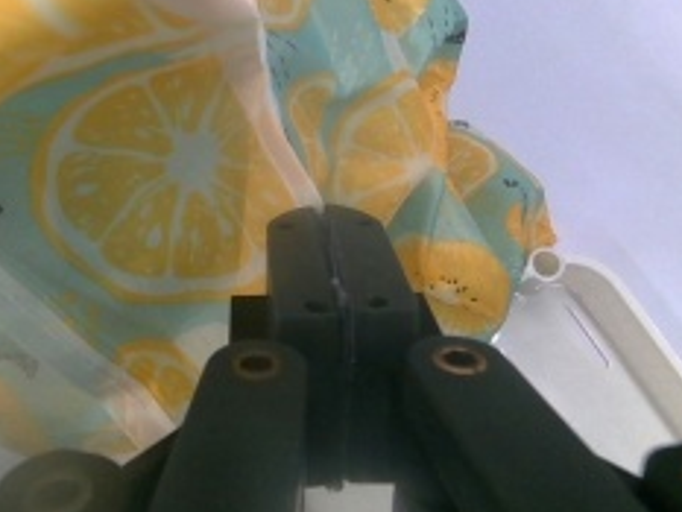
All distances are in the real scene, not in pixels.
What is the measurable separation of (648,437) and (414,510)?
0.971 ft

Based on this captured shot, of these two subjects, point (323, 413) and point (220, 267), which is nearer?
point (323, 413)

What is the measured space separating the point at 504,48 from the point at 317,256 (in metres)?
0.318

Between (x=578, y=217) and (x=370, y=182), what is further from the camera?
(x=578, y=217)

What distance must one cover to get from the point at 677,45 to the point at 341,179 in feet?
0.996

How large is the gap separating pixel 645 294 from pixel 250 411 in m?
0.327

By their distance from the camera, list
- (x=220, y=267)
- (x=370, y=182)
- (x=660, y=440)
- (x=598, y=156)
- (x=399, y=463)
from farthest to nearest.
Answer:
(x=598, y=156)
(x=660, y=440)
(x=370, y=182)
(x=220, y=267)
(x=399, y=463)

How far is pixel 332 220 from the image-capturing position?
0.116 meters

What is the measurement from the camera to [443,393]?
0.228 feet

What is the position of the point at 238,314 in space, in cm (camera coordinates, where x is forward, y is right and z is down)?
(9.5, -1.5, 0.9)

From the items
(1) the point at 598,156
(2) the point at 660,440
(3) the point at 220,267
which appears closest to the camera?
(3) the point at 220,267

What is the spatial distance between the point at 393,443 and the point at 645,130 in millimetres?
334

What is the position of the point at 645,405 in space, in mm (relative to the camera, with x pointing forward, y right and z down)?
(335, 147, 72)

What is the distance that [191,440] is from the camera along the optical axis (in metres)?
0.061

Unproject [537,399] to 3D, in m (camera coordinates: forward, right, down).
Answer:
(0.069, 0.020, 0.015)

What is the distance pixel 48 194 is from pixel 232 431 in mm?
60

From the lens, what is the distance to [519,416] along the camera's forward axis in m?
0.066

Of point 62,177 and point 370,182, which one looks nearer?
point 62,177

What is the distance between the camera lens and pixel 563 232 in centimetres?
35.6

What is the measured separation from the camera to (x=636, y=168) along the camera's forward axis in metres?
0.361

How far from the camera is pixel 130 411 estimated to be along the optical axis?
0.147m

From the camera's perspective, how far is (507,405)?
6.8cm

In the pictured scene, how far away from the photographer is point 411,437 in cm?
8.0
